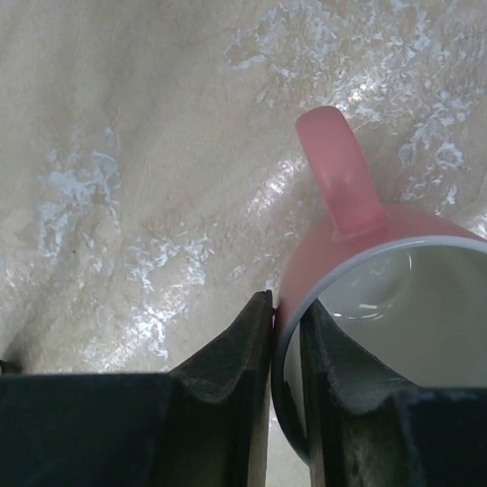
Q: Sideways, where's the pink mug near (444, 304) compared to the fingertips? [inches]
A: That's 2.4 in to the right.
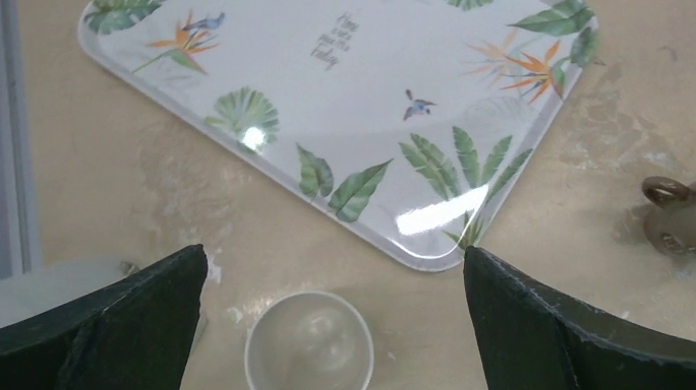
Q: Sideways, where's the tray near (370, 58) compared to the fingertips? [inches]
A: That's 0.8 in to the right.
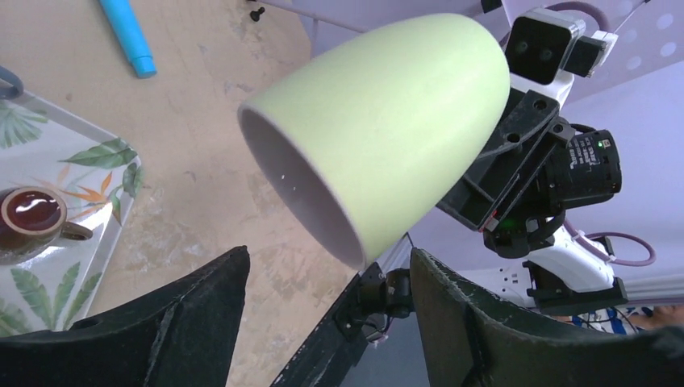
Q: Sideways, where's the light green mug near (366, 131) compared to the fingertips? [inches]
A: That's 0.6 in to the right.
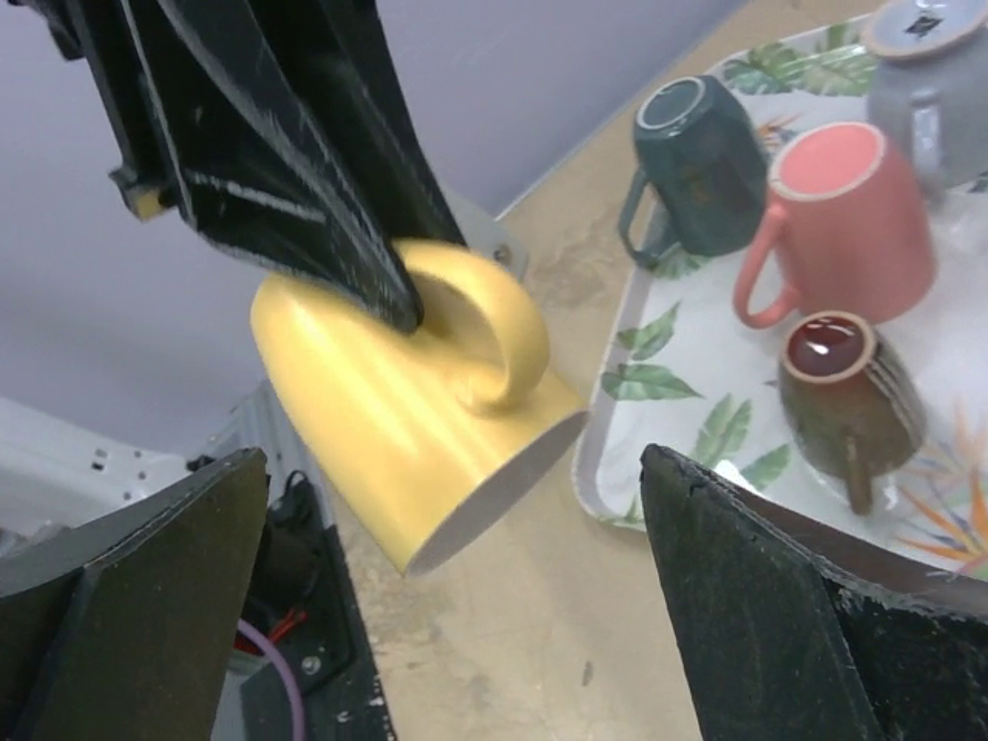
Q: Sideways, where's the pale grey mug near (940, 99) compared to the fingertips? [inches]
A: That's 11.1 in to the right.
